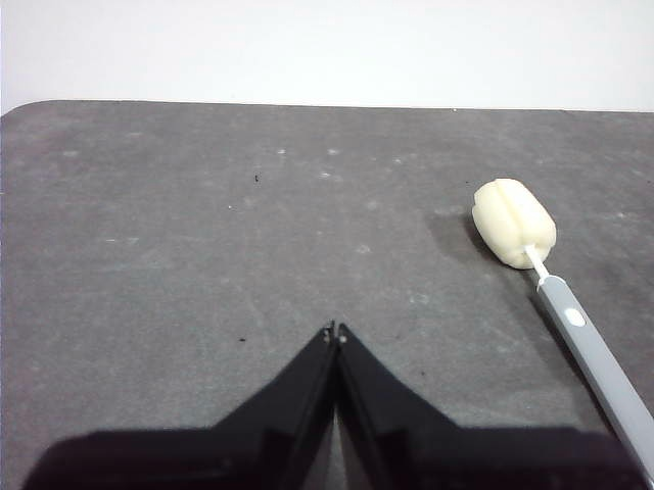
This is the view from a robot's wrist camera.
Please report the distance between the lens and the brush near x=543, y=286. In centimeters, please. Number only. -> 33.1
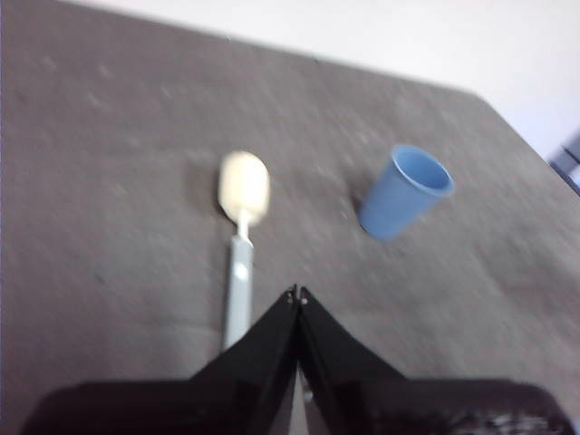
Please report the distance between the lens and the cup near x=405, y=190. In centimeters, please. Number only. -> 47.1
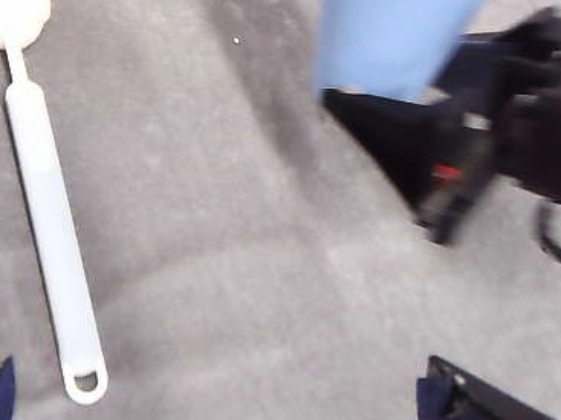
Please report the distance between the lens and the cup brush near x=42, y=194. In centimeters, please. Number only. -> 33.0
